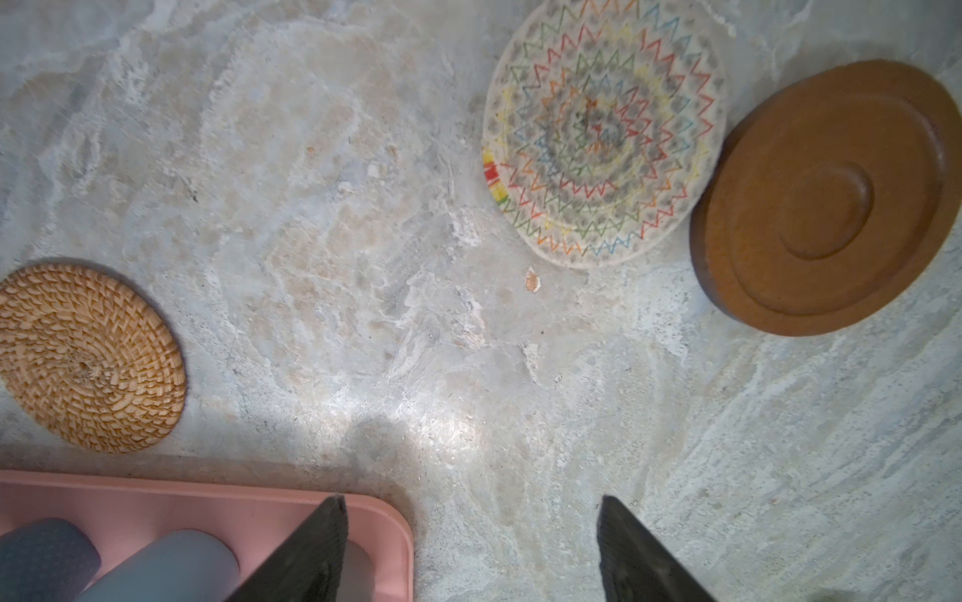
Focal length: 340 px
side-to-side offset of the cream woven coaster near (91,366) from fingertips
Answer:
0.207 m left
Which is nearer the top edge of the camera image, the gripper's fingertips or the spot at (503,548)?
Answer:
the gripper's fingertips
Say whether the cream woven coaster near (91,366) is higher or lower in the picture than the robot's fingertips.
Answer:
higher
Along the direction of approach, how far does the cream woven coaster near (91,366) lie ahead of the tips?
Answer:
0.100 m
